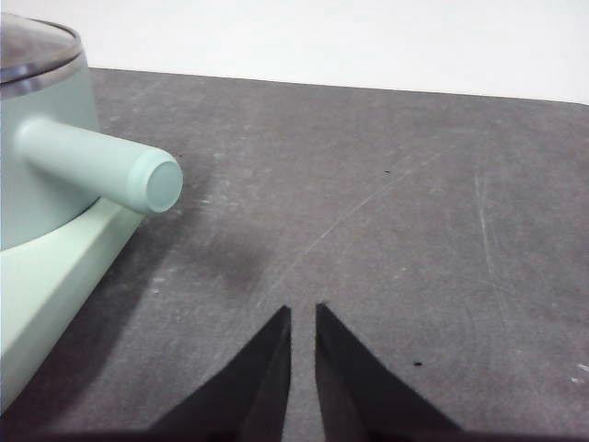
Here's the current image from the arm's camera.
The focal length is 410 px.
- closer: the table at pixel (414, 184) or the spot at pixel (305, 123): table at pixel (414, 184)
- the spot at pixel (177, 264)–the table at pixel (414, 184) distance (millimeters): 247
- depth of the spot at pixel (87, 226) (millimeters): 248
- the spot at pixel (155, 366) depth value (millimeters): 237
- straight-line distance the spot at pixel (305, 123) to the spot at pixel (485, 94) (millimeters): 318
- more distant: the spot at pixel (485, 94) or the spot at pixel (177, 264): spot at pixel (485, 94)
